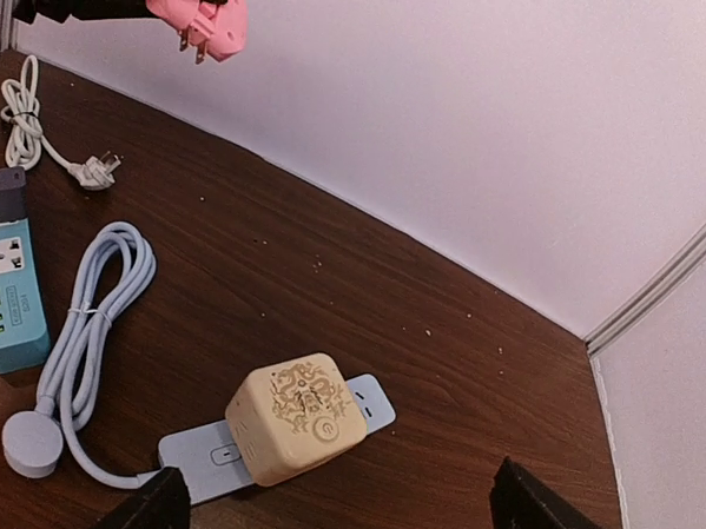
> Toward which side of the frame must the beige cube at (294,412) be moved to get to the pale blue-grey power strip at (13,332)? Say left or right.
left
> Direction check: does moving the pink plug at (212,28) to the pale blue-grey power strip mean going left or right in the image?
left
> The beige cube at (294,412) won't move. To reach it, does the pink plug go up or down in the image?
down
